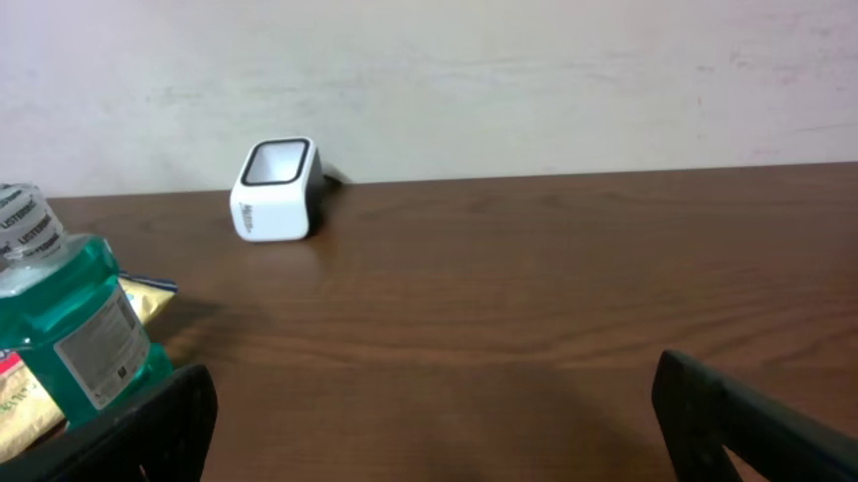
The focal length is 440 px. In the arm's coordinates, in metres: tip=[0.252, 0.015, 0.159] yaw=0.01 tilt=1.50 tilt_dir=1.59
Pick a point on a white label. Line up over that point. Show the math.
White label: pixel (102, 352)
Where the gripper would land: below the image
Offset right in the image ≈ -0.206 m
Offset up in the image ≈ 0.128 m
Image right, in the arm's axes = (cos(yaw), sin(yaw)) = (cos(0.01), sin(0.01)) = (1.000, 0.010)
Image up, in the arm's axes = (-sin(yaw), cos(yaw)) = (-0.010, 1.000)
Move = offset right * image right + offset up * image up = -0.206 * (1.000, 0.010) + 0.128 * (-0.010, 1.000) = (-0.207, 0.126) m
New position = tip + move = (0.252, 0.015) + (-0.207, 0.126) = (0.045, 0.141) m
Length of the move = sqrt((-0.207)^2 + 0.126^2) = 0.242 m
Lined up already (within 0.02 m)? 0.242 >= 0.02, so no
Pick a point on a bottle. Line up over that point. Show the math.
Bottle: pixel (75, 335)
Where the gripper would land: below the image
Offset right in the image ≈ -0.207 m
Offset up in the image ≈ 0.121 m
Image right, in the arm's axes = (cos(yaw), sin(yaw)) = (cos(0.01), sin(0.01)) = (1.000, 0.010)
Image up, in the arm's axes = (-sin(yaw), cos(yaw)) = (-0.010, 1.000)
Move = offset right * image right + offset up * image up = -0.207 * (1.000, 0.010) + 0.121 * (-0.010, 1.000) = (-0.208, 0.119) m
New position = tip + move = (0.252, 0.015) + (-0.208, 0.119) = (0.044, 0.134) m
Length of the move = sqrt((-0.208)^2 + 0.119^2) = 0.240 m
Lined up already (within 0.02 m)? 0.240 >= 0.02, so no
